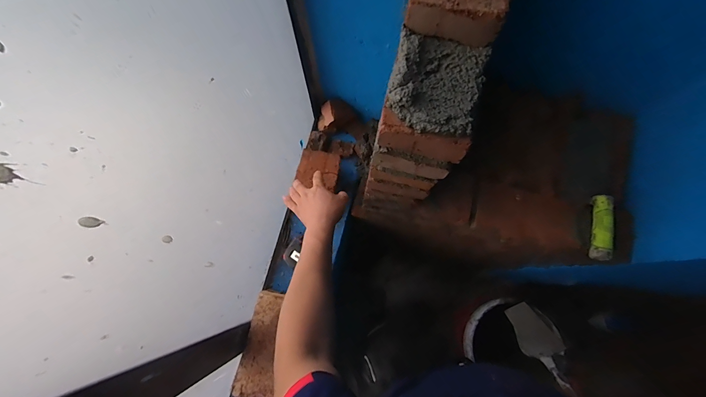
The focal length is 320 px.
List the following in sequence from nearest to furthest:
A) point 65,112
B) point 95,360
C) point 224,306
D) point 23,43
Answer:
point 23,43 → point 65,112 → point 95,360 → point 224,306

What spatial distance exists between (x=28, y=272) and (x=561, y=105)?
86.7 centimetres

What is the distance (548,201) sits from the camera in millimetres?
672

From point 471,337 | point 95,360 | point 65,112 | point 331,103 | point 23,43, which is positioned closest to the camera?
point 23,43

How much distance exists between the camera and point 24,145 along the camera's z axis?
0.187m

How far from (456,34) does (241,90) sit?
0.929ft

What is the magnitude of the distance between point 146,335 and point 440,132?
0.397m

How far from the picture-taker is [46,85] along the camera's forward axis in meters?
0.192

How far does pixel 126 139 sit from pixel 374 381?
0.622m

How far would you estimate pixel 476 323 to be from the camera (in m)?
1.068

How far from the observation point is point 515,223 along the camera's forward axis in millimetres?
656

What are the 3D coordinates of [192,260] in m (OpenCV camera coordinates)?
(-0.213, 0.083, 0.416)

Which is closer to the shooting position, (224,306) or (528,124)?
(224,306)

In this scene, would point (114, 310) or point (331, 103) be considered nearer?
point (114, 310)

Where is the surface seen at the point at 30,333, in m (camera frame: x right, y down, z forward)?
(-0.229, 0.096, 0.221)

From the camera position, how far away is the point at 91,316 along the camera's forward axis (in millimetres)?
271

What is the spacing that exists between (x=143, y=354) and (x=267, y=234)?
0.345m

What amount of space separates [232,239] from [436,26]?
17.13 inches

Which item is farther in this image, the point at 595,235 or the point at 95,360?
the point at 595,235

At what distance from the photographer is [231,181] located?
46.6 cm

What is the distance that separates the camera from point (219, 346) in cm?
60.8

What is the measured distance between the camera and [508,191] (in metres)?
0.674

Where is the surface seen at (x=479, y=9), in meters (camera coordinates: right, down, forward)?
(0.131, -0.196, 0.328)
